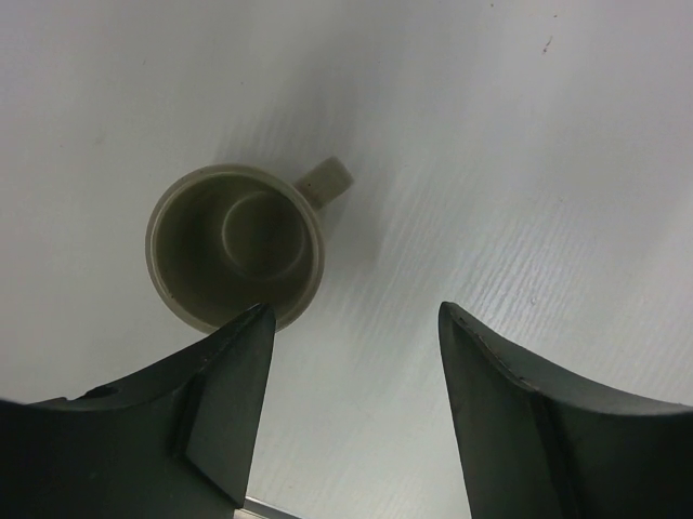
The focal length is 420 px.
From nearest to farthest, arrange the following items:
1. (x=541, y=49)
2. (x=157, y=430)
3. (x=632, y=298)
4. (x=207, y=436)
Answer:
(x=157, y=430) → (x=207, y=436) → (x=541, y=49) → (x=632, y=298)

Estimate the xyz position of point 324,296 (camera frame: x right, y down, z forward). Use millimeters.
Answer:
(-14, 18, 212)

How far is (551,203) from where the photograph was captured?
7.81 inches

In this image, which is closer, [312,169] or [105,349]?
[312,169]

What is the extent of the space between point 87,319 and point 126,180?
3.07 inches

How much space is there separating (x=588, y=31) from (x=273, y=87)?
0.140 metres

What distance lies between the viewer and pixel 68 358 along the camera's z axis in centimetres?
22.5

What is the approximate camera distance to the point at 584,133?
0.191 metres

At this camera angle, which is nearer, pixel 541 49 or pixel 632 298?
pixel 541 49

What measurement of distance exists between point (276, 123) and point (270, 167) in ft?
0.065

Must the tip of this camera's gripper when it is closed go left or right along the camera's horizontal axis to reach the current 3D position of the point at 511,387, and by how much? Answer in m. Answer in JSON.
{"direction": "right", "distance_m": 0.029}

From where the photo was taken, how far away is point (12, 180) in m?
0.205

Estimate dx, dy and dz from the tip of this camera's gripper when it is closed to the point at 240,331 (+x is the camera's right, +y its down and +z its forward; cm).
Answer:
(-3.1, 0.0, -3.5)

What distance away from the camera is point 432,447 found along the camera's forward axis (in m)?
0.230

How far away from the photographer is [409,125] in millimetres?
193

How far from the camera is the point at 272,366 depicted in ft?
0.729

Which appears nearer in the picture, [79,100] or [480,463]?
[480,463]

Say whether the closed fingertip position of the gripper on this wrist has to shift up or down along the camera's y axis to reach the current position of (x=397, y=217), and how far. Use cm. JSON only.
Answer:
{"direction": "up", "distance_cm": 3.9}

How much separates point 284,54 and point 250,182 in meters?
0.063

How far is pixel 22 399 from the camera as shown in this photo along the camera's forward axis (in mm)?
232

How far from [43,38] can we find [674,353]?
0.339 m

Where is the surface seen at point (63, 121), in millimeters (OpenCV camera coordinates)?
(-137, -66, 198)

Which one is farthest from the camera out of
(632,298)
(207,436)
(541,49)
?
(632,298)

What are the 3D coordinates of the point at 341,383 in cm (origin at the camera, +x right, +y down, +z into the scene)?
(-0.5, 6.5, 22.3)

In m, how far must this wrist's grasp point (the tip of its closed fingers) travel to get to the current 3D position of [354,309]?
0.065

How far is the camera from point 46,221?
0.209 m

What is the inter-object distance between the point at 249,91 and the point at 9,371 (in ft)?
0.656
